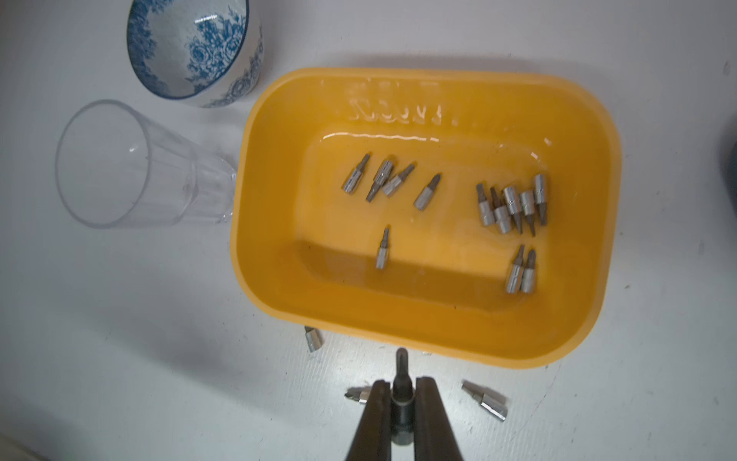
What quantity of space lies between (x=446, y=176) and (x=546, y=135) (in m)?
0.077

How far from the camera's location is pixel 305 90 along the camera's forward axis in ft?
0.637

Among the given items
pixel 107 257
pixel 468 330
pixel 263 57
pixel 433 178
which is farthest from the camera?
pixel 107 257

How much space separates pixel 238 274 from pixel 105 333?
8.93 inches

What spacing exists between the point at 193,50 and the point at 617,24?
0.372 meters

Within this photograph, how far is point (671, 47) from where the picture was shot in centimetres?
20.1

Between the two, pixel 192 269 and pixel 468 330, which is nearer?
pixel 468 330

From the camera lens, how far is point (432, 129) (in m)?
0.220

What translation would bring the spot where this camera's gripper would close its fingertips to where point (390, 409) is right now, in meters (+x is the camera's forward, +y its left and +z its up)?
(-0.013, 0.001, 0.000)

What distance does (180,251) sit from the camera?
0.866ft

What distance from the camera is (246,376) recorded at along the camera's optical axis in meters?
0.250

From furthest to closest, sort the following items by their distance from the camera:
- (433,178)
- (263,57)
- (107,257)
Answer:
1. (107,257)
2. (263,57)
3. (433,178)

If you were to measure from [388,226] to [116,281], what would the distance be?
0.298 m

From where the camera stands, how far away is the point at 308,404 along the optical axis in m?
0.239

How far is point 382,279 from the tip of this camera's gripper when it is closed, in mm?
136

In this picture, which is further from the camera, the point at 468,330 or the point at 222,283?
the point at 222,283

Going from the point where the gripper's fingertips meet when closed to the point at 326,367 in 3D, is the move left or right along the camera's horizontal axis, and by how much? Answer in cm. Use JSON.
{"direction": "left", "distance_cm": 5.2}

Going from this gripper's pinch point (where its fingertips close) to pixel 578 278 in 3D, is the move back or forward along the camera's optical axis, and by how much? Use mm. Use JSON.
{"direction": "forward", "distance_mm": 70}

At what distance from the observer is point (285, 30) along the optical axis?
0.249m

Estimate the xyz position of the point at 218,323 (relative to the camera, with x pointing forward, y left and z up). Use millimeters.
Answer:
(256, 159, -80)

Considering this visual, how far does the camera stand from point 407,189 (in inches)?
8.96

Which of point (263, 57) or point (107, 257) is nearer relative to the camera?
point (263, 57)

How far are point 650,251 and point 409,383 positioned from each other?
0.231m

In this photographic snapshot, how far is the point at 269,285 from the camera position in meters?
0.203

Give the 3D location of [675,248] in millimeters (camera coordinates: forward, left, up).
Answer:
(197, -228, -8)

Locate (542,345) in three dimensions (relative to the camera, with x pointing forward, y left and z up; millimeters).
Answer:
(159, -101, -62)

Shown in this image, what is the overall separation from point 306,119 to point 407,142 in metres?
0.090
